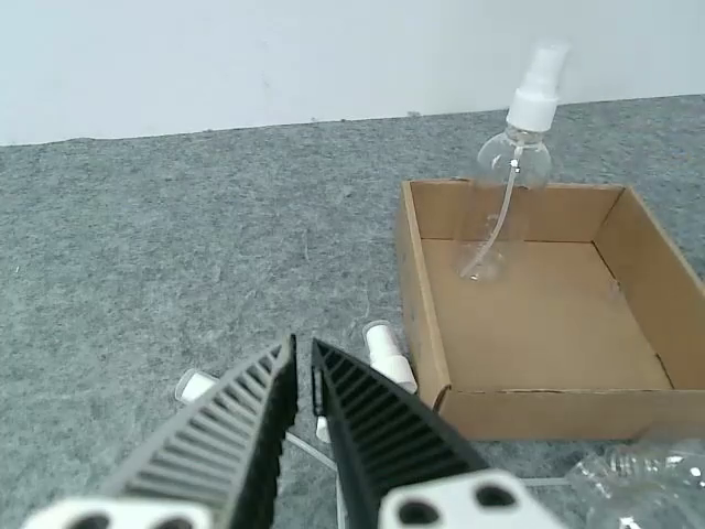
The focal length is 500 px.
camera-to-surface at x=249, y=336 distance:
29.7 cm.
camera depth of the surface at x=225, y=263:
34.0 cm.
front-most of the surface at x=644, y=140, the surface at x=422, y=412:
The surface at x=422, y=412.
line length the surface at x=644, y=140 to the surface at x=123, y=25:
48.4 cm.
the surface at x=123, y=25 observed depth:
39.0 cm.
Euclidean the surface at x=521, y=297–the surface at x=613, y=462:
11.5 cm.
